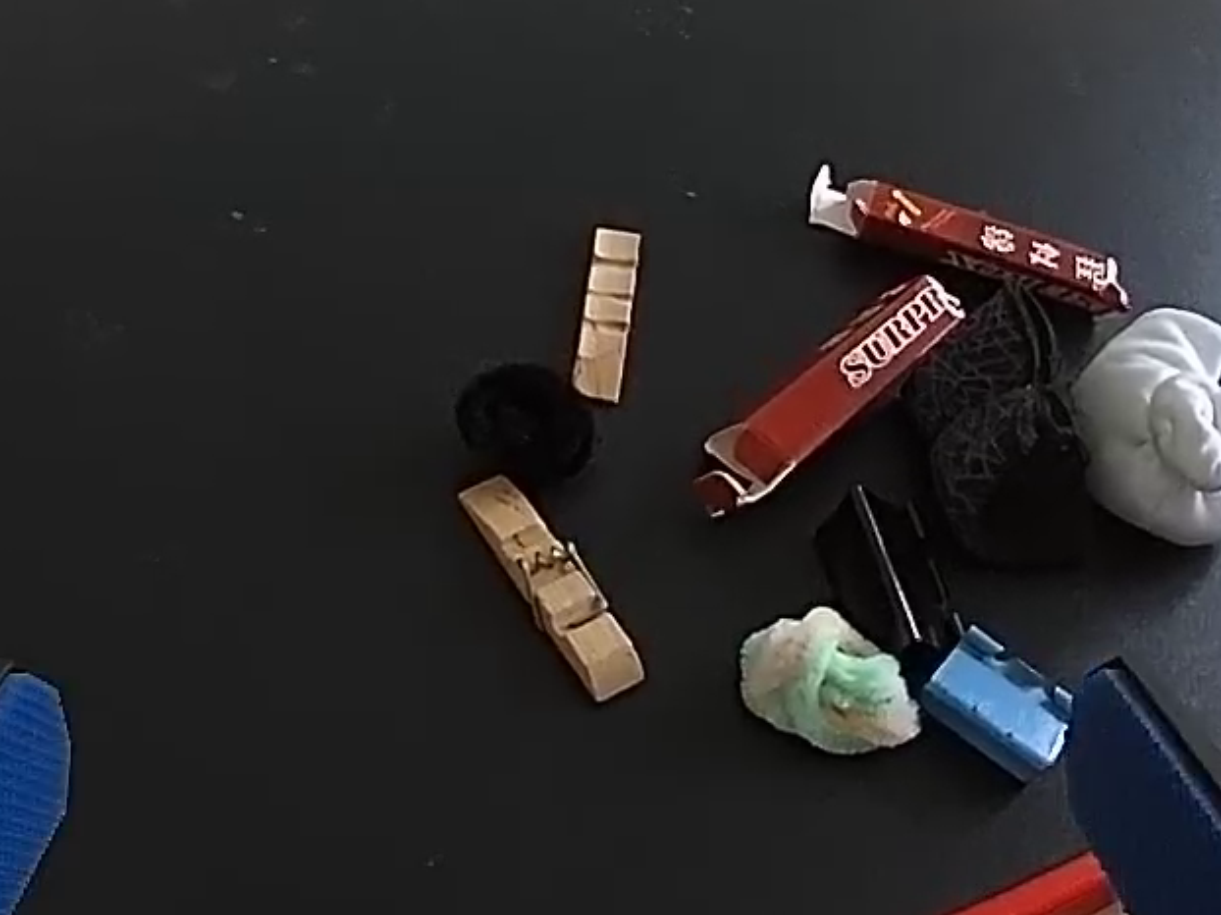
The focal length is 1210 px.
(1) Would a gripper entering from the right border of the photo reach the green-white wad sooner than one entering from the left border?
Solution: yes
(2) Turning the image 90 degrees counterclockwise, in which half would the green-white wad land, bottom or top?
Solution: top
